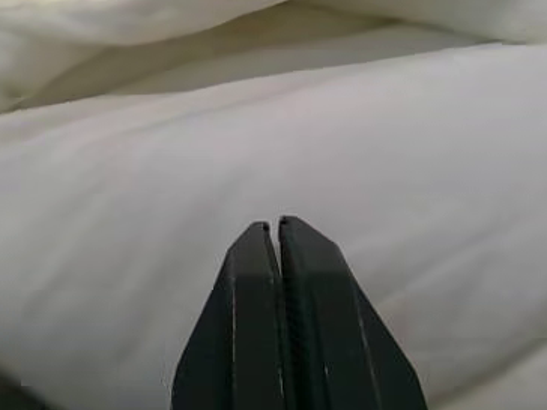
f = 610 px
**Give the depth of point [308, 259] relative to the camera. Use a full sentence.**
In this image, the depth of point [308, 259] is roughly 0.09 meters.

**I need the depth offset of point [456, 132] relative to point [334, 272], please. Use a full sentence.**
Point [456, 132] is farther from the camera than point [334, 272] by 0.06 meters.

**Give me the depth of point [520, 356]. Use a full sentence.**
From where the picture was taken, point [520, 356] is about 0.13 meters away.

